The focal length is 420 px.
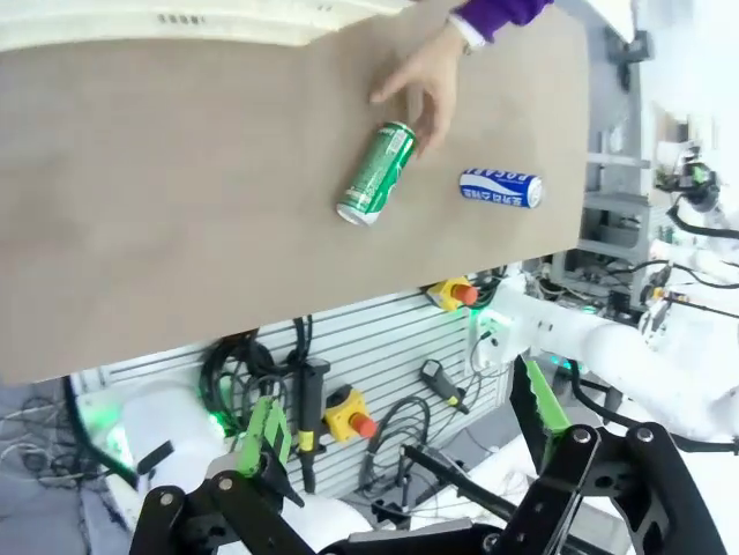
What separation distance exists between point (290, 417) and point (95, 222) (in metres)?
0.50

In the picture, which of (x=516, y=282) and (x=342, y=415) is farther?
(x=516, y=282)

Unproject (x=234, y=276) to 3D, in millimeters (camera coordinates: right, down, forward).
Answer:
(-154, -8, 458)

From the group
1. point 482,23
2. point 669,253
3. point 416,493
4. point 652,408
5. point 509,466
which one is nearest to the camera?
point 482,23

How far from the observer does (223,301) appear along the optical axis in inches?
17.91

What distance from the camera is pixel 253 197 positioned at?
449mm

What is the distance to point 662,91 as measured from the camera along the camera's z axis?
10.551ft

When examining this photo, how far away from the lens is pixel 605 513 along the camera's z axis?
31.50 inches

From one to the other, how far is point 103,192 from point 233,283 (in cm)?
17.9

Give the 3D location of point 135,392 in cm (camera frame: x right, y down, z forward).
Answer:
(-33.6, 15.5, 52.1)

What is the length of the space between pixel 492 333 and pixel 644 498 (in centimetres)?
93.2

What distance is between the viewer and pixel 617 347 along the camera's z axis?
2.400ft

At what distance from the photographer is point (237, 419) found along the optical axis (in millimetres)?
571

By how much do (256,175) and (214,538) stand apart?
41.0cm

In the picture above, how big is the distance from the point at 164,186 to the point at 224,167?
69mm

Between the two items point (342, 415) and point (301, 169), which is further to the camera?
point (342, 415)

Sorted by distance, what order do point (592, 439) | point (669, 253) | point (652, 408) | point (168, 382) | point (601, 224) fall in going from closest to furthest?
point (592, 439), point (168, 382), point (652, 408), point (669, 253), point (601, 224)

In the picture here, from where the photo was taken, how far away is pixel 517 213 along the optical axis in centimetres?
79.1

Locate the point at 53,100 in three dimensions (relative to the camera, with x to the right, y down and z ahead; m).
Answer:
(-0.298, -0.173, 0.285)

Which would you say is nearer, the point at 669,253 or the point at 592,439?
the point at 592,439

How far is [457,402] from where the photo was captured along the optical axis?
1005 millimetres

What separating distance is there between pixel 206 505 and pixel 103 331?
1.194 feet

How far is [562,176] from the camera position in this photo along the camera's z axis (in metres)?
0.88
